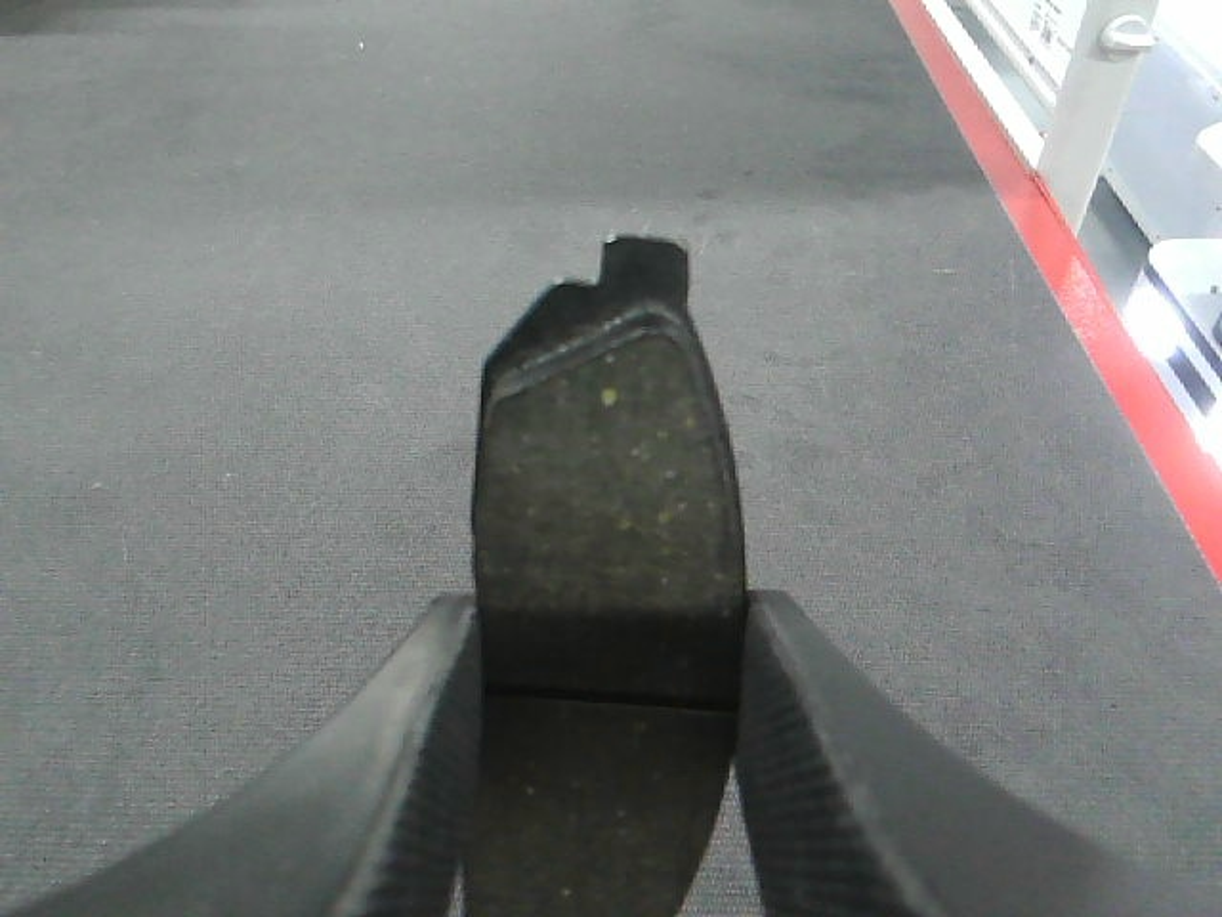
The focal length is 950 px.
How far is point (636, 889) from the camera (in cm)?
12.5
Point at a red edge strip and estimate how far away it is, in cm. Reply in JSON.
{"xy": [1190, 476], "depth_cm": 42.6}
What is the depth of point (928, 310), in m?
0.52
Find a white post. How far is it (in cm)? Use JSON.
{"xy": [1114, 42], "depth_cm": 56.7}
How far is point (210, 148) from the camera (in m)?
0.67
